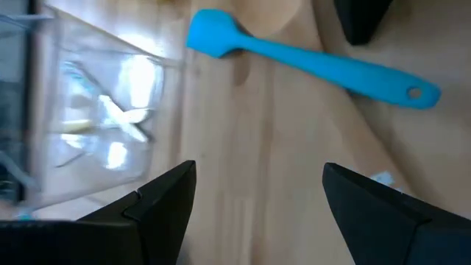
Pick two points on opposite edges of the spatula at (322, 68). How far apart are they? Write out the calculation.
Actual span ≈ 19.7 cm
Endpoints: (189, 24), (432, 106)
Apparent span = √((432 - 189)² + (106 - 24)²) = 256 px
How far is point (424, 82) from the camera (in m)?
0.13
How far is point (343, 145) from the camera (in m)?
0.16
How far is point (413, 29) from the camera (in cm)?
14.2
